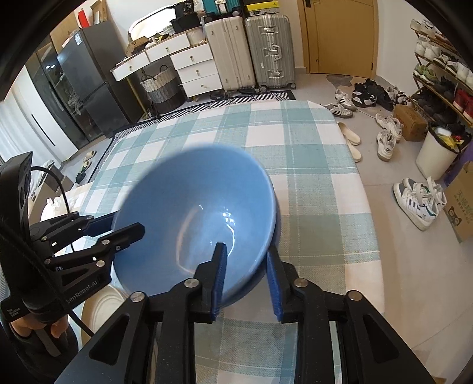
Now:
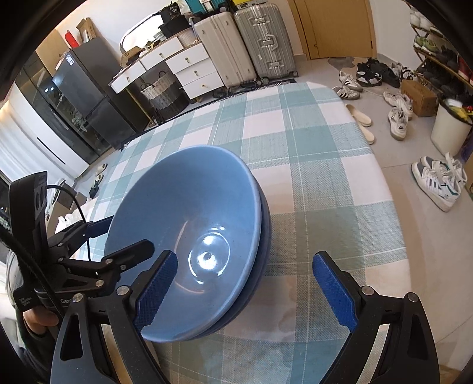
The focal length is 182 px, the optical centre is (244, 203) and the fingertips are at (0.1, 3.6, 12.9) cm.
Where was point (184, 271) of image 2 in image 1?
[188, 256]
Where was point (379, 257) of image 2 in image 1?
[357, 257]
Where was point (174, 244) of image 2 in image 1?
[178, 232]
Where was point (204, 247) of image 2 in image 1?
[210, 236]
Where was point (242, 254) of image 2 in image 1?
[252, 245]
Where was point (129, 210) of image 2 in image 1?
[138, 199]
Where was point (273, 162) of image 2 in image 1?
[273, 171]
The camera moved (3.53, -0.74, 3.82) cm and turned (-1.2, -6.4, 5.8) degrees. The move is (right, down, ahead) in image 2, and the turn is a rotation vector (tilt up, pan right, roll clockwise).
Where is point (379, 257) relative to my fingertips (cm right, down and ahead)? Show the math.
In image 1: (357, 257)
Lens distortion: too large to triangulate
Estimated depth ≈ 15.9 cm
Right of the camera ≈ 15.4 cm
Down from the camera ≈ 6.2 cm
From the fingertips = (right, down, depth) − fingertips = (15.4, 6.2, 15.9) − (0.1, 3.6, 12.9) = (15.3, 2.6, 3.0) cm
Between the fingers? no
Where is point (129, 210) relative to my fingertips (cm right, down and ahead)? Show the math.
In image 1: (138, 199)
Lens distortion: too large to triangulate
Estimated depth ≈ 19.0 cm
Right of the camera ≈ -14.2 cm
Down from the camera ≈ 0.8 cm
From the fingertips = (right, down, depth) − fingertips = (-14.2, 0.8, 19.0) − (0.1, 3.6, 12.9) = (-14.3, -2.8, 6.1) cm
Between the fingers? no
